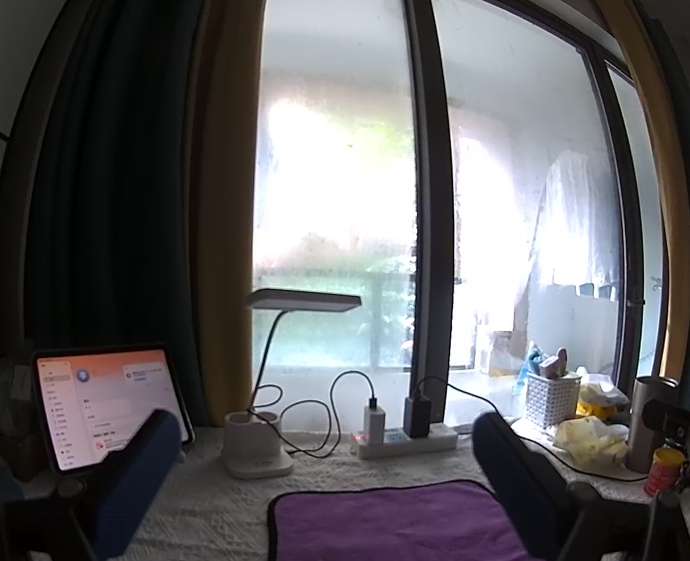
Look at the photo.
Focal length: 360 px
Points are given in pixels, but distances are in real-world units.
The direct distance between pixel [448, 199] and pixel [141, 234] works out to 0.651 metres.
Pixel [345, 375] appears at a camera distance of 0.771 metres.
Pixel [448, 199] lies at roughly 0.790 metres from the camera.
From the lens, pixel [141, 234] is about 0.522 metres away.
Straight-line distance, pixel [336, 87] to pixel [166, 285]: 0.614 metres.
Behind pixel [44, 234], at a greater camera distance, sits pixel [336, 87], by 0.329 metres.
